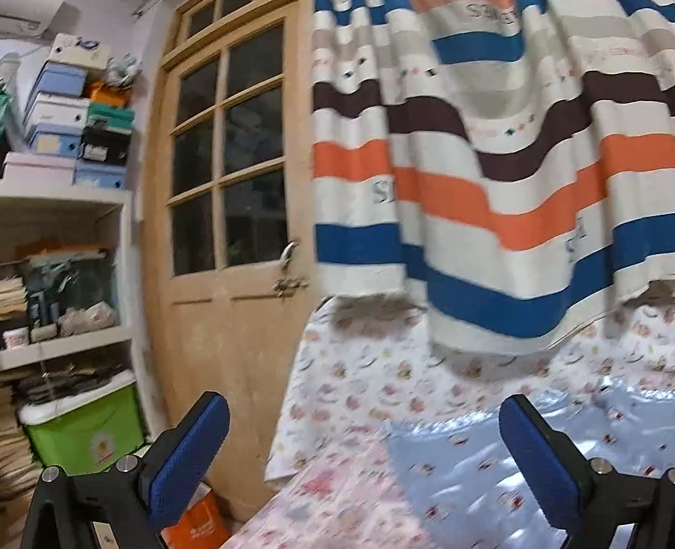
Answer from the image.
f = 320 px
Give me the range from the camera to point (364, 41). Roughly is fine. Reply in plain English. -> Looks like 498 millimeters.
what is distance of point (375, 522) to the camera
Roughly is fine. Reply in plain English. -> Approximately 239 millimeters.
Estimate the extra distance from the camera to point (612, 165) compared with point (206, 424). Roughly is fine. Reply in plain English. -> Depth difference is 252 millimeters.
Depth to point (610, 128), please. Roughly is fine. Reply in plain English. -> Maybe 330 millimeters.
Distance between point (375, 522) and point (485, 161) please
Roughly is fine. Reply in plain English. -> Roughly 546 millimeters in a straight line.
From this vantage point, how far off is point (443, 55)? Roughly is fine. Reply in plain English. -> I'd say 501 millimeters.
